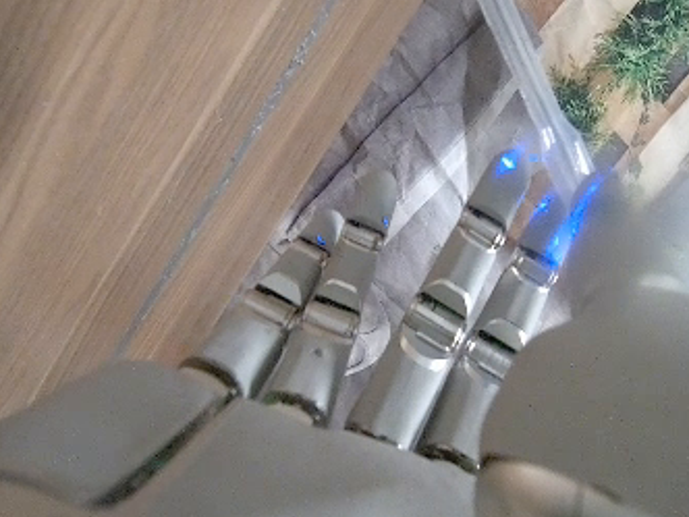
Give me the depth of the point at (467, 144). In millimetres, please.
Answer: 675 mm.
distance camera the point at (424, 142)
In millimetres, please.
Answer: 674 mm.
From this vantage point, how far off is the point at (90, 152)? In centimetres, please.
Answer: 27.0 cm.
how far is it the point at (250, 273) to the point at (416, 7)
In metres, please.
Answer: 0.401 m.
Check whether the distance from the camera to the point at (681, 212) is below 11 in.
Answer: No.
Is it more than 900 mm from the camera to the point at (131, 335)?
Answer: No.
